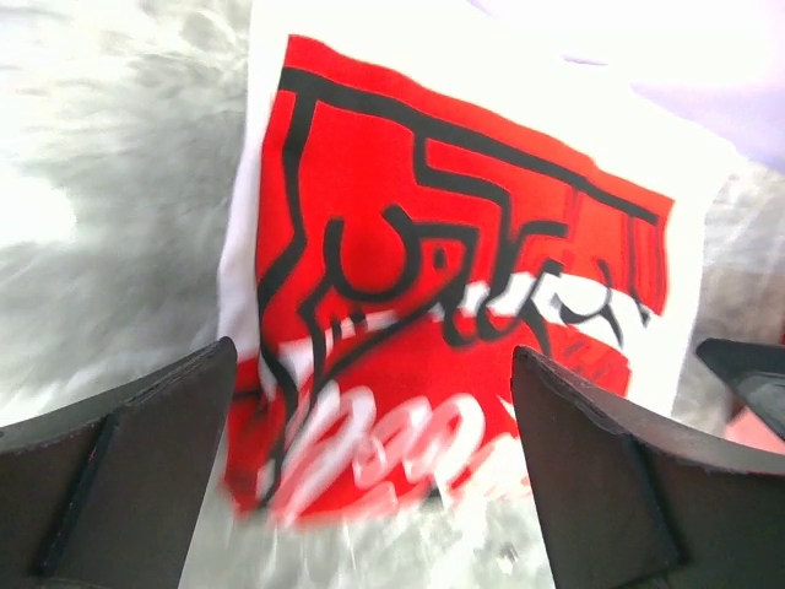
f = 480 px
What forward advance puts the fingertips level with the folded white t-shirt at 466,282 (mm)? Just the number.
49
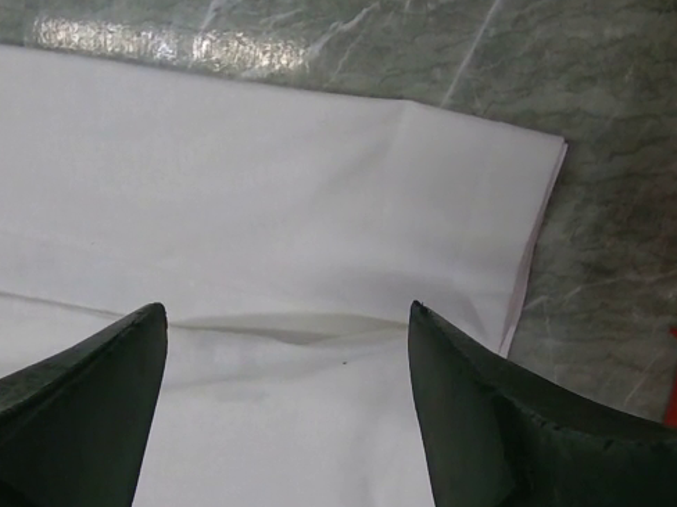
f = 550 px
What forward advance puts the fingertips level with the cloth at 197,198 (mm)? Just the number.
100
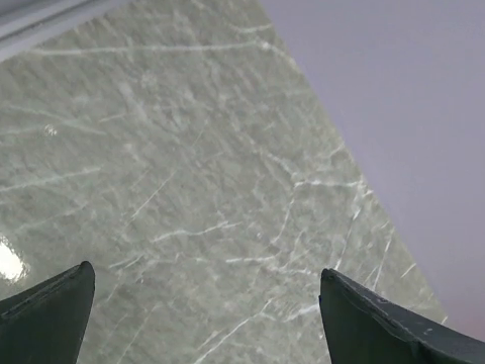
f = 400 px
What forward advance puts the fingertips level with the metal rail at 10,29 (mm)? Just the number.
307
